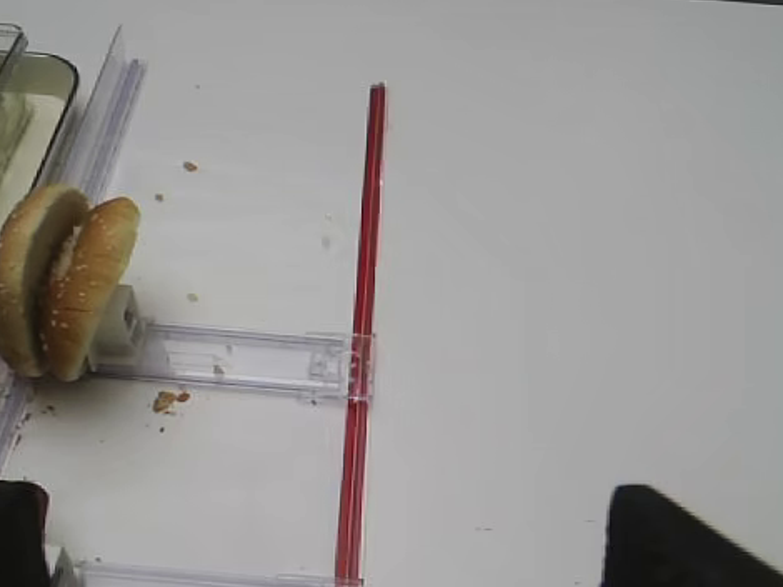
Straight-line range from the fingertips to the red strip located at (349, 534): 24.6 centimeters.
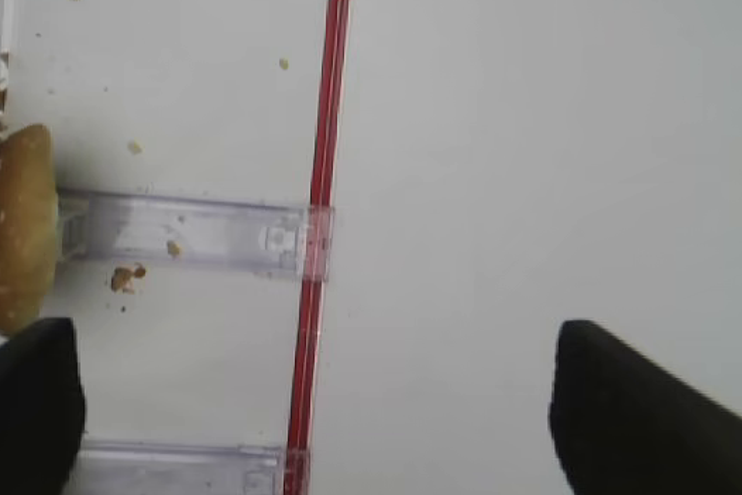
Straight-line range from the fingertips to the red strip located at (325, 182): 22.6 centimeters.
